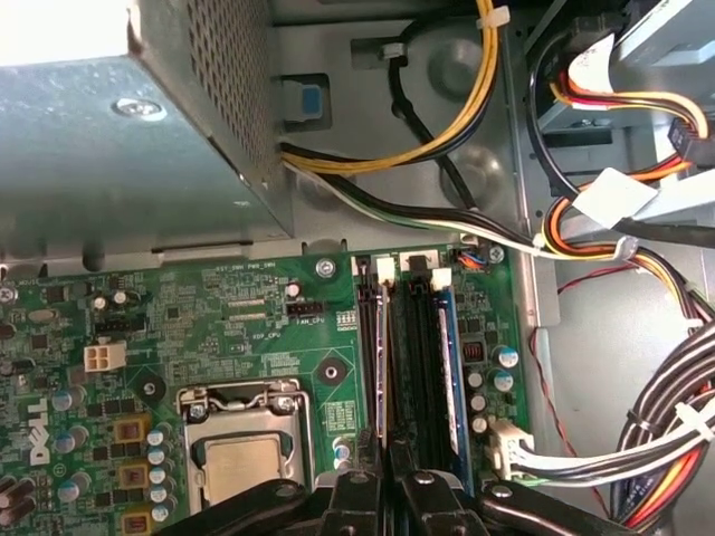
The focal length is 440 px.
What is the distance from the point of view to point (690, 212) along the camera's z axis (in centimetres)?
11.2

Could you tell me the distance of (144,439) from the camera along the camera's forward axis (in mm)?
177

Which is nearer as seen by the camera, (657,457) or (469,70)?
(657,457)

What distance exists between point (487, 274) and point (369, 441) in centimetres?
9.3

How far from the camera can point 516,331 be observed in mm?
190

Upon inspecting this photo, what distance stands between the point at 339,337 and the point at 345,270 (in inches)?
1.12

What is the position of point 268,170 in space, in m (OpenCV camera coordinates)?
(-0.027, -0.032, 0.137)

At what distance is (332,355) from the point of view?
0.186m

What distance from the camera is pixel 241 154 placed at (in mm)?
98

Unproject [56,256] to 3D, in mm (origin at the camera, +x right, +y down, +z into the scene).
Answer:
(-127, -8, 186)

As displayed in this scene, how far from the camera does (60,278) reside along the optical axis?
18.4 cm

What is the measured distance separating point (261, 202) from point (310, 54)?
0.116m

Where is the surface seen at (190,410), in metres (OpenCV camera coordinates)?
(-0.068, 0.056, 0.180)

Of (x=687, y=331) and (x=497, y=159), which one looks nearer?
(x=687, y=331)

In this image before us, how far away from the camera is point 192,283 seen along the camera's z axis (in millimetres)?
186

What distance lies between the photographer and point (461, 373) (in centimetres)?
16.7

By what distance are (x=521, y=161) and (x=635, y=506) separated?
14.0 cm

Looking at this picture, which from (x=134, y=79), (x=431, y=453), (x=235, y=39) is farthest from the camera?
(x=431, y=453)

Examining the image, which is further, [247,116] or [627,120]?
[627,120]

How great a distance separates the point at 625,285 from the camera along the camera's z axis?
0.676 feet

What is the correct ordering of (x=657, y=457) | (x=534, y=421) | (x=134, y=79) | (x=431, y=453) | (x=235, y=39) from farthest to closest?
(x=534, y=421), (x=431, y=453), (x=657, y=457), (x=235, y=39), (x=134, y=79)

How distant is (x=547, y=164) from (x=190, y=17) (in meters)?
0.108

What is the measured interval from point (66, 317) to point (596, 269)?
0.234m
